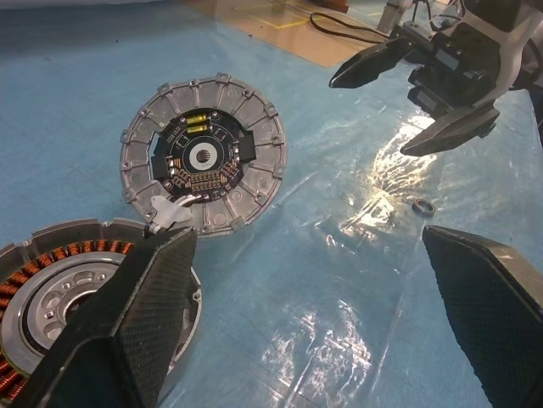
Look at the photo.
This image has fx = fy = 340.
Pixel [90, 275] sits 157 millimeters from the camera.
Pixel [432, 178] has a depth from the camera of 363 millimeters.
In the real scene, pixel [152, 189] and pixel [366, 306] are separated by 153 millimeters, point to point.
Pixel [318, 144] and pixel [432, 178] are 130 millimeters apart.
